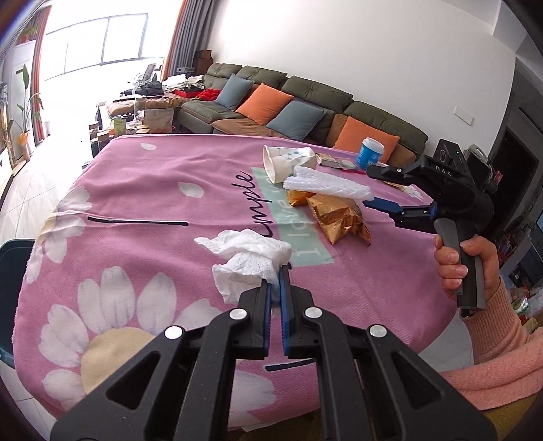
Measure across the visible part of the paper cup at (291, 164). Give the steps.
Real size ≈ 8.3 cm
Edges: (263, 164), (316, 164)
Apparent size = 316 − 263 = 53 px
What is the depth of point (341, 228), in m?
0.232
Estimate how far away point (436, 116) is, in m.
1.123
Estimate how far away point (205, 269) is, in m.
0.156
